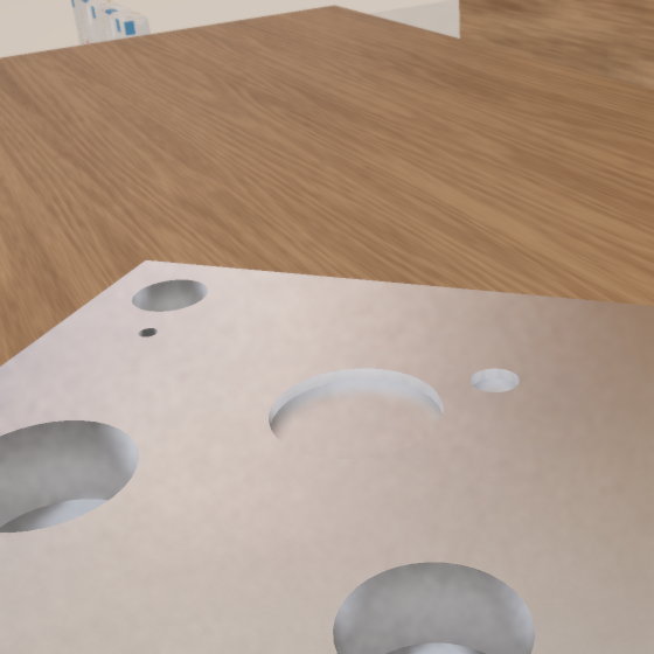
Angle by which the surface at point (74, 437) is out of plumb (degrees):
0
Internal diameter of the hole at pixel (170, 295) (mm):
25
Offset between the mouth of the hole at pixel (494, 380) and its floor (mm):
3
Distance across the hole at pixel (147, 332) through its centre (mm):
6
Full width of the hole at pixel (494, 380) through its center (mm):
13
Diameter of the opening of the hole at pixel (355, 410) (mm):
45
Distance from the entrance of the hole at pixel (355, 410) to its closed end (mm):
3
